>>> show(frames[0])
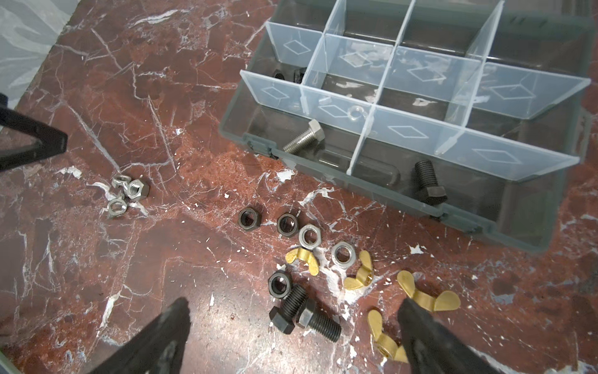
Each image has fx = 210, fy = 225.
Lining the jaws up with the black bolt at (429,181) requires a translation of 13.5cm to the right and 0.2cm up.
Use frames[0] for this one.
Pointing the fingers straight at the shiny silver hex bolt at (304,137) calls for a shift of 1.8cm to the right and 2.7cm up.
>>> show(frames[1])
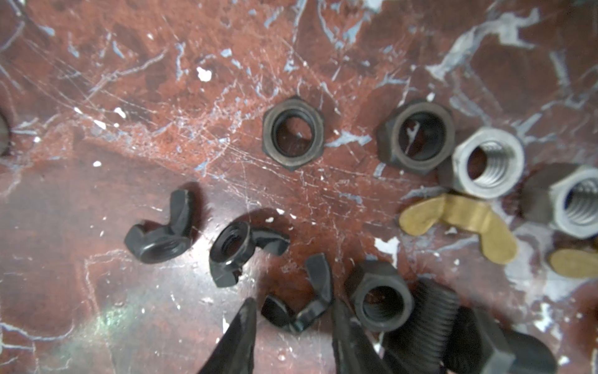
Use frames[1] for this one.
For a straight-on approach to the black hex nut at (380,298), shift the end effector 4.2cm to the right and 0.1cm up.
